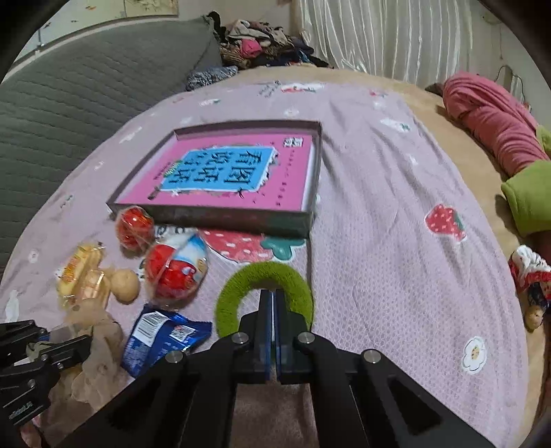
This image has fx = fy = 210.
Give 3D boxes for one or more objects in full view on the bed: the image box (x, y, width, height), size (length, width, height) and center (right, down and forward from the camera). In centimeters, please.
- red wrapped candy ball: [144, 235, 63, 66]; [5.3, 3.8, 4.7]; [-7.6, 3.9, 15.8] cm

